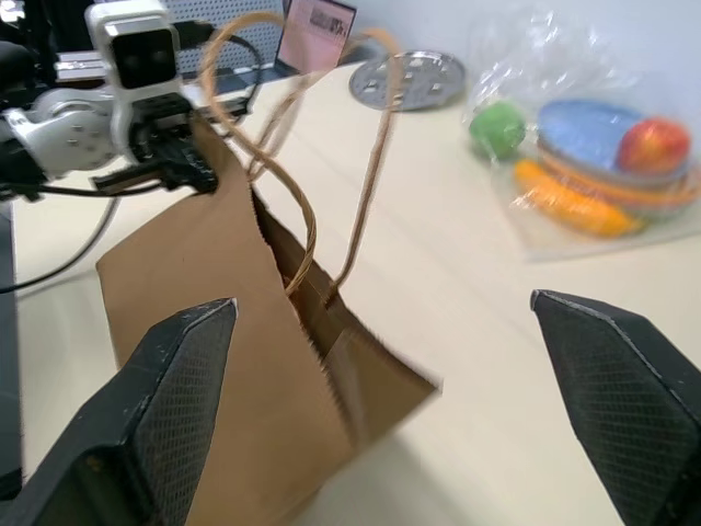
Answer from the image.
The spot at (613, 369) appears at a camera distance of 7.3 centimeters.
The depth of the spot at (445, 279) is 42.2 centimeters.
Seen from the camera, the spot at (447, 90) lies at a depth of 72.7 centimeters.
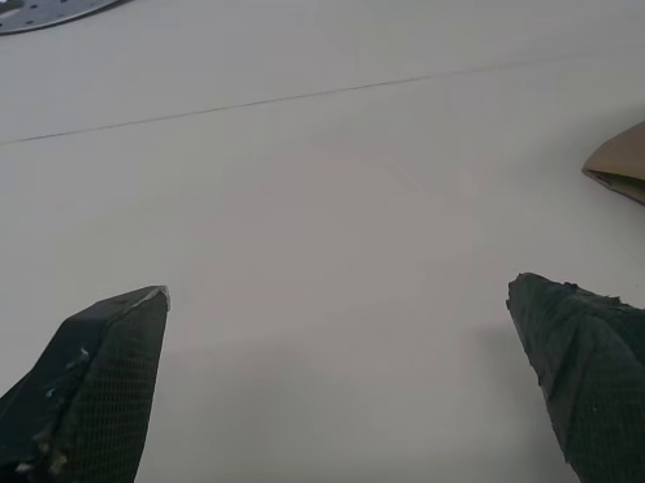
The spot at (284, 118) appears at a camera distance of 20.9 centimeters.
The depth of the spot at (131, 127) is 21.9 centimeters.
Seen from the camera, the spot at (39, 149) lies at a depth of 21.7 centimeters.
